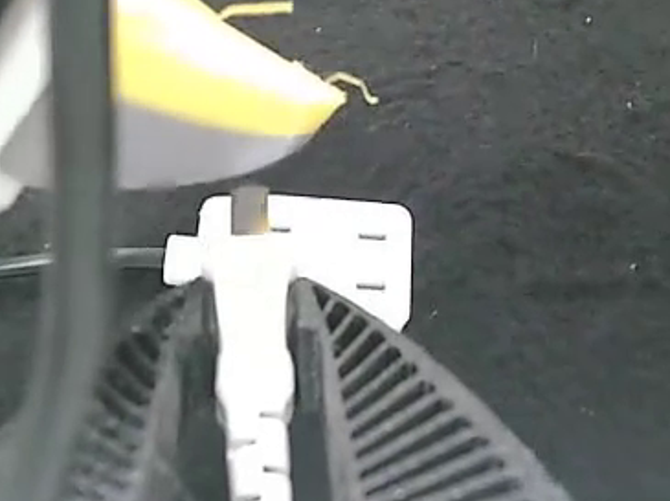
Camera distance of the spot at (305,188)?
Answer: It's about 0.214 m away.
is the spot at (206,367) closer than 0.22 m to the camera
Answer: yes
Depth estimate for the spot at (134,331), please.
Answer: The depth is 0.112 m.
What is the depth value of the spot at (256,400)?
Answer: It's about 0.119 m away.
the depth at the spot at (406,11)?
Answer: 0.231 m from the camera.
